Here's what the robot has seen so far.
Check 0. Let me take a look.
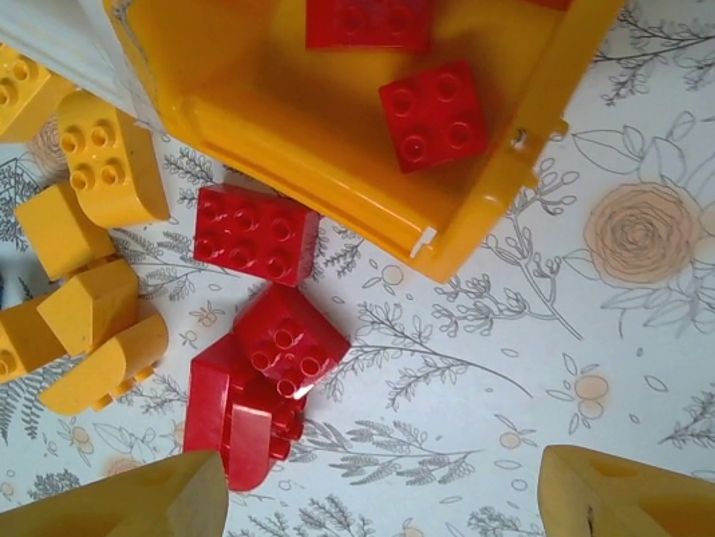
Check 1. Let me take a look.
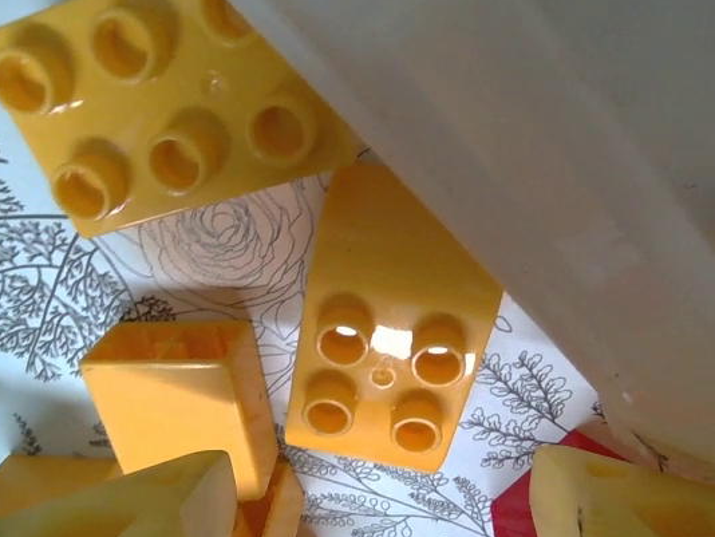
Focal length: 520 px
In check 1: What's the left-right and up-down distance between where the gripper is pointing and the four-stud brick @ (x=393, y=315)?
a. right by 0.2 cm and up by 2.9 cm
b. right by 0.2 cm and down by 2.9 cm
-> a
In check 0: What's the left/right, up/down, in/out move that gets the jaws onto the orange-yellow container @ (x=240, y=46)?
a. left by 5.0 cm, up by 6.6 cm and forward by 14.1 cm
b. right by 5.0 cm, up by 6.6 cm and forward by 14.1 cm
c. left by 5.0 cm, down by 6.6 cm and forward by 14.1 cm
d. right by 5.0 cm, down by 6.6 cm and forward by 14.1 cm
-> a
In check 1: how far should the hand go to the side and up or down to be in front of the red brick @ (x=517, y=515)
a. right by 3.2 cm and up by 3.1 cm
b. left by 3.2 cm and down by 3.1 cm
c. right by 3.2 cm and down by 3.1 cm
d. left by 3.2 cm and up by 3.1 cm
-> c
